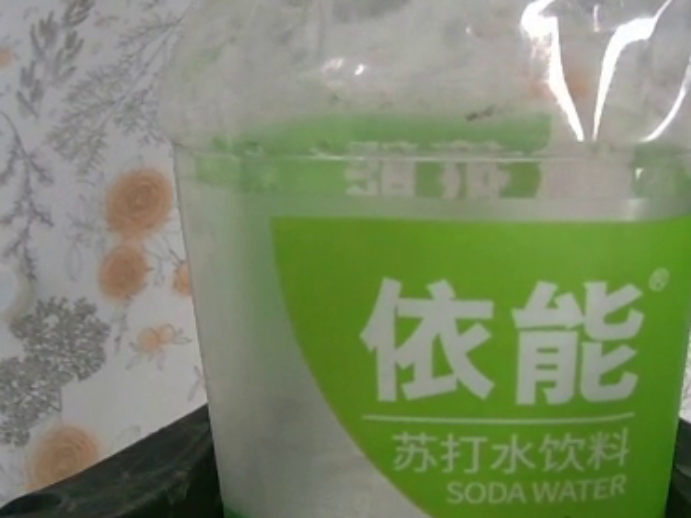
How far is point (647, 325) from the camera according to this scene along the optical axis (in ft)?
0.21

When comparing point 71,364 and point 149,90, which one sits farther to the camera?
point 149,90

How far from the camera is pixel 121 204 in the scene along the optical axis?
432 millimetres

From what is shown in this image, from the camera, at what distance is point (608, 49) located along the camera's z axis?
0.06 meters

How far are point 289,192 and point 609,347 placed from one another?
32 mm

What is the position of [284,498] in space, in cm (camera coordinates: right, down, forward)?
(-0.6, 2.4, 7.5)

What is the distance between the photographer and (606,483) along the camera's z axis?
0.07 meters

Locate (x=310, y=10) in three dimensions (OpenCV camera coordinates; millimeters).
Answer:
(-3, -23, 70)

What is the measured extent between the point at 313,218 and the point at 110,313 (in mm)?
373

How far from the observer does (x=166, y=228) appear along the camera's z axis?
421 millimetres

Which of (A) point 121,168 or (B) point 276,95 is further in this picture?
(A) point 121,168

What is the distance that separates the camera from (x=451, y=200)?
2.43 inches

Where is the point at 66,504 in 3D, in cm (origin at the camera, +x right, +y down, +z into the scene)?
(-2.8, 2.5, 7.7)

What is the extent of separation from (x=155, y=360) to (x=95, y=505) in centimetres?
33.6

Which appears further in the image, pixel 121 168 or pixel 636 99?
pixel 121 168

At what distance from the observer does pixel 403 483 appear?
69mm

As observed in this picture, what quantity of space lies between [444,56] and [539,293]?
0.073 ft

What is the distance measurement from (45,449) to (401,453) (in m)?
0.38

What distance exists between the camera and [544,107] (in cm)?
6.0

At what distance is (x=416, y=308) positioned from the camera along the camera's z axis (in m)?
0.06

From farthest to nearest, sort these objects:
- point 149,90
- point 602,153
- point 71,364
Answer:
1. point 149,90
2. point 71,364
3. point 602,153

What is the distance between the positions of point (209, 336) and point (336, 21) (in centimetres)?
3.4

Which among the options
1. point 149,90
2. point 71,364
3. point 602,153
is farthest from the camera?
point 149,90
